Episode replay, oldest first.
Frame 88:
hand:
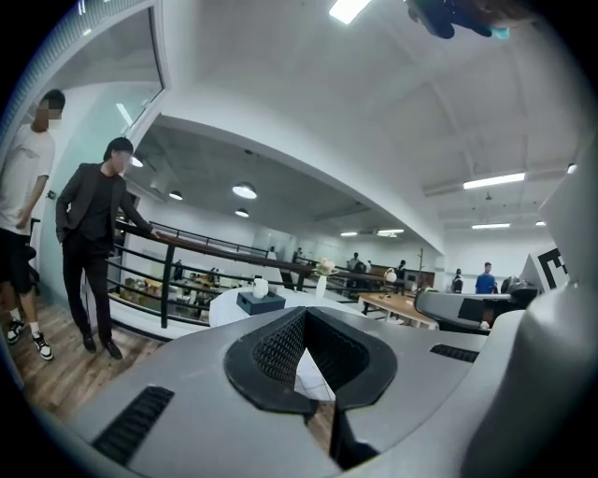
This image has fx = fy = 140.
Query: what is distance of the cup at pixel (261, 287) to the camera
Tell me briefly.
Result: 0.70m, roughly.
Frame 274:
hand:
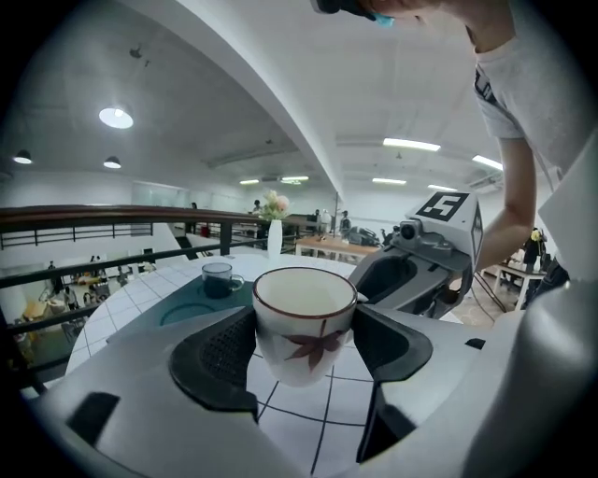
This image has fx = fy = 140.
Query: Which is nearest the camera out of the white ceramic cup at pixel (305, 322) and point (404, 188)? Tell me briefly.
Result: Closer: the white ceramic cup at pixel (305, 322)
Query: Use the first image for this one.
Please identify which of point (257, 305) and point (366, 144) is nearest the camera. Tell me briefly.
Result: Point (257, 305), it seems.
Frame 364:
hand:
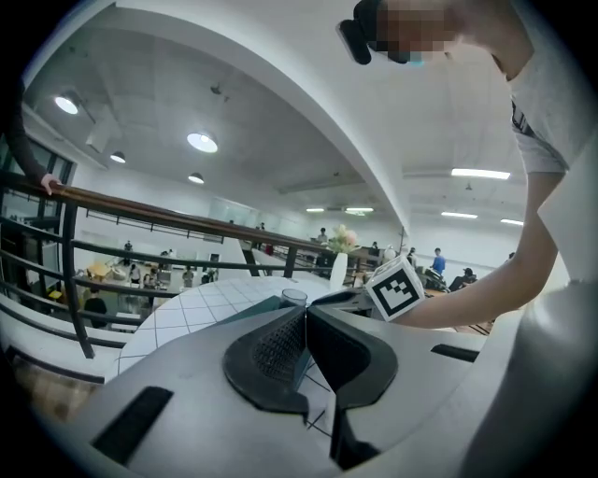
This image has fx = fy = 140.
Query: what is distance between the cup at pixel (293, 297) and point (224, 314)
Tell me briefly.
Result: Just about 0.20m.
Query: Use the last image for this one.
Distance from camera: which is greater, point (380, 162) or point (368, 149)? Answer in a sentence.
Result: That would be point (380, 162).
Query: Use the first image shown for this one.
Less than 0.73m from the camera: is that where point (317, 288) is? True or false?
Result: false
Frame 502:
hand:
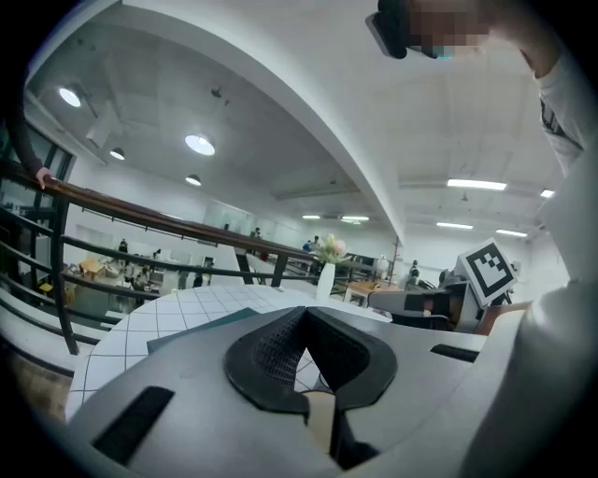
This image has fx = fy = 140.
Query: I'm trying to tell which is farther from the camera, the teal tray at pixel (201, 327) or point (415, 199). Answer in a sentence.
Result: Point (415, 199) is further.
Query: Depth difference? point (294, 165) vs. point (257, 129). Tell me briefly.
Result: Approximately 1.16m.
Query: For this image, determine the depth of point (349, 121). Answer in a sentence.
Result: I'd estimate 1.43m.
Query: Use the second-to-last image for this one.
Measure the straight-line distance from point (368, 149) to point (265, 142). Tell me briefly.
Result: 2.66m
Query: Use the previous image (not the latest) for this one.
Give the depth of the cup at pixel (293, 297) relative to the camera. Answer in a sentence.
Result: I'd say 0.26m.
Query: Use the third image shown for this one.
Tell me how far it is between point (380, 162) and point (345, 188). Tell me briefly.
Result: About 2.83m apart.
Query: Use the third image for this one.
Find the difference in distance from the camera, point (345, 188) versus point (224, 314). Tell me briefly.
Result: Looks like 4.52m.
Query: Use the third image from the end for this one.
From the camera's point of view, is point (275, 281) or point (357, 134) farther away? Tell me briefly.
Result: point (357, 134)
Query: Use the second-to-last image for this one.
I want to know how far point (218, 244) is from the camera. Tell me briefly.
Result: Close to 5.18m.
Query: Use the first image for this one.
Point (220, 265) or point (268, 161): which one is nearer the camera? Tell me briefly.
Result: Should be point (268, 161).
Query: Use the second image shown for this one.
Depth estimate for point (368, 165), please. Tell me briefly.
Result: Looks like 4.53m.
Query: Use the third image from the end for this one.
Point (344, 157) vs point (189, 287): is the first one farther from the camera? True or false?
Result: true
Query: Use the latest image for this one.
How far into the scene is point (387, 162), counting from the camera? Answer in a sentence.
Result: The depth is 2.62m.
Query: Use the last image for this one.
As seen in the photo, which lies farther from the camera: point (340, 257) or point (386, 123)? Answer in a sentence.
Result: It's point (386, 123).
